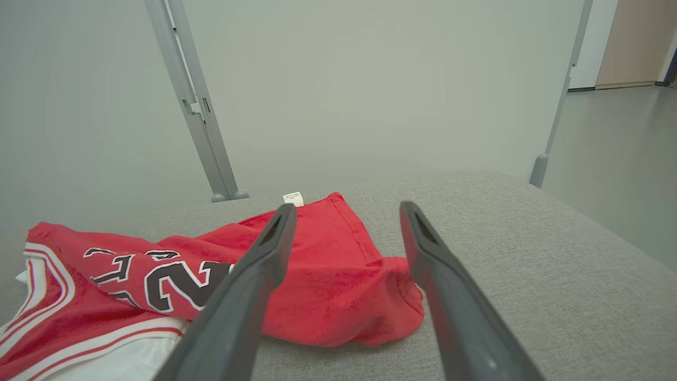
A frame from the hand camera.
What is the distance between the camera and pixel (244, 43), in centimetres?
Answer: 58.8 centimetres
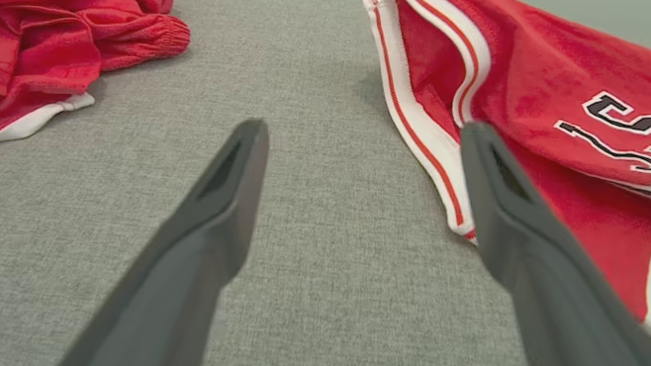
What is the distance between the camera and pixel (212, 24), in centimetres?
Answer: 34.5 centimetres
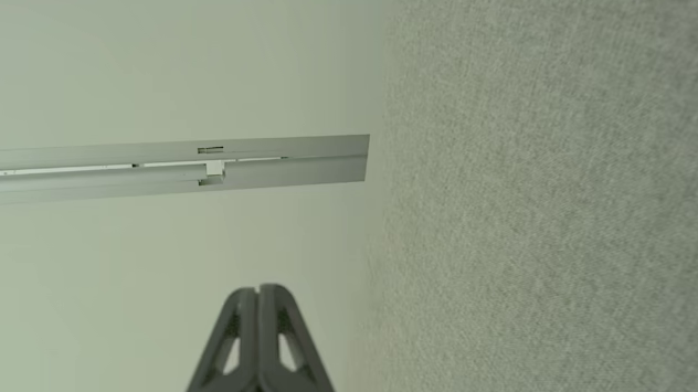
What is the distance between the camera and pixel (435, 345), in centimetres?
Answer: 30.3 centimetres
